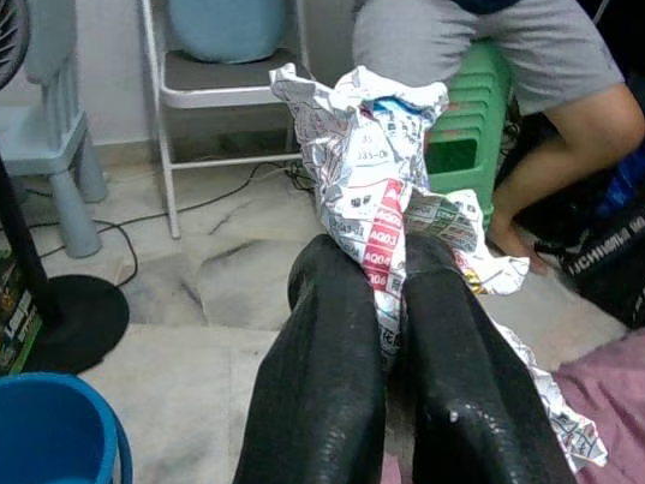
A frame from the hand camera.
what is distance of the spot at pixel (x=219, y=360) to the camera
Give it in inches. roughly 39.8 in
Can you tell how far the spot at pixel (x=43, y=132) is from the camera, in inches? roughly 45.7 in
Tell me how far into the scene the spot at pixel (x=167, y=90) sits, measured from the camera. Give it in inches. roughly 43.4 in
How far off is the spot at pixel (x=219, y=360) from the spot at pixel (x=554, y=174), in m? roughly 0.831 m
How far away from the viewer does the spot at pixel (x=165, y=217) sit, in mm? roughly 1349 mm
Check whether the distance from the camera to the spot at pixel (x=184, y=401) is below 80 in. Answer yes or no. yes
